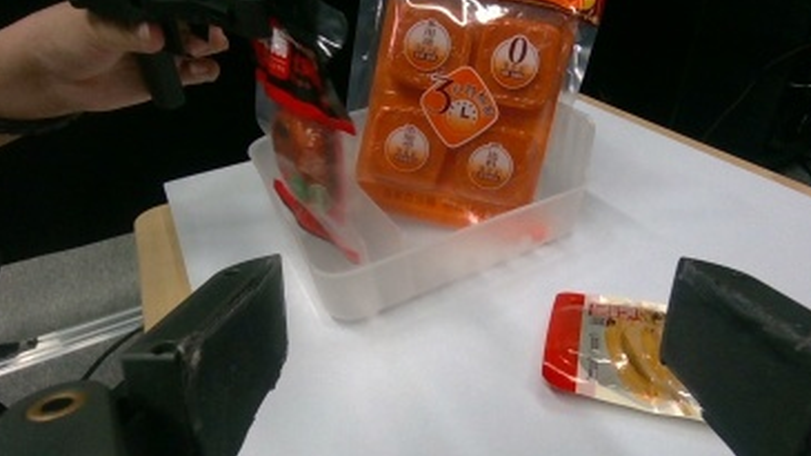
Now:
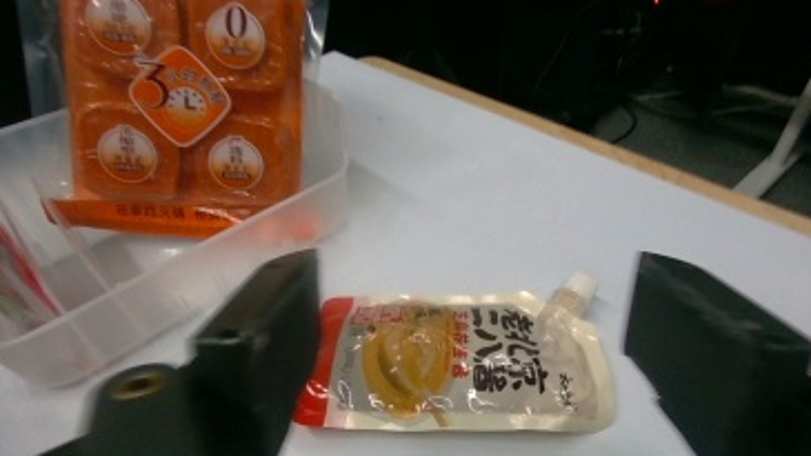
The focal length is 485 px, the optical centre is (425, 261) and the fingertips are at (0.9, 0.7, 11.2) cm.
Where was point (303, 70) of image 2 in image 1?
[560, 94]
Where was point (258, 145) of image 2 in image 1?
[512, 154]
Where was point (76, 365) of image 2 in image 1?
[362, 306]
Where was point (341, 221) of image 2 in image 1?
[566, 230]
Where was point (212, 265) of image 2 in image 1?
[467, 249]
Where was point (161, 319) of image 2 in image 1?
[423, 283]
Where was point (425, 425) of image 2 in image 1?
[668, 411]
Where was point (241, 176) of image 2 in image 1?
[491, 178]
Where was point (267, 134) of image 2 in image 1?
[521, 145]
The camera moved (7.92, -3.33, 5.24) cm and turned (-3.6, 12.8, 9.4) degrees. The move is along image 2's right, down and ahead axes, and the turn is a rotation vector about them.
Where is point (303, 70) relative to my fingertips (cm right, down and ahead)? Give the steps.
Match in image 1: (560, 94)
Lens distortion: small
With the camera's turn undone = (560, 94) rotated by (3.6, -12.8, -9.4) degrees = (420, 54)
Disparity in x = 420 - 303 = 117 px
Pixels from centre = 420 - 425 = -5 px
Depth = (focal length × move right - pixels from centre × move ahead) / disparity = (485 × 7.92 - (-5) × 5.24) / 117 = (3841.2 - (-26.2)) / 117 = 3867.4 / 117 = 33.1 cm
Right of the camera ≈ -8.4 cm
Down from the camera ≈ -13.2 cm
Offset = (right, down, depth) - fingertips = (-8.4, -13.2, 33.1) - (0.9, 0.7, 11.2) = (-9.3, -13.9, 21.9) cm
Between the fingers? no
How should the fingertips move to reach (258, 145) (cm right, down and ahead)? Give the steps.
Match in image 1: (512, 154)
Lens distortion: small
With the camera's turn undone = (512, 154) rotated by (3.6, -12.8, -9.4) degrees = (382, 119)
Disparity in x = 382 - 258 = 124 px
Pixels from centre = 382 - 425 = -43 px
Depth = (focal length × move right - pixels from centre × move ahead) / disparity = (485 × 7.92 - (-43) × 5.24) / 124 = (3841.2 - (-225.32)) / 124 = 4066.52 / 124 = 32.8 cm
Right of the camera = (x - centre x) × depth / focal length = (258 - 425) × 32.8 / 485 = -11.3 cm
Down from the camera = (y - centre y) × depth / focal length = (145 - 261) × 32.8 / 485 = -7.8 cm
Offset = (right, down, depth) - fingertips = (-11.3, -7.8, 32.8) - (0.9, 0.7, 11.2) = (-12.2, -8.5, 21.6) cm
Between the fingers? no
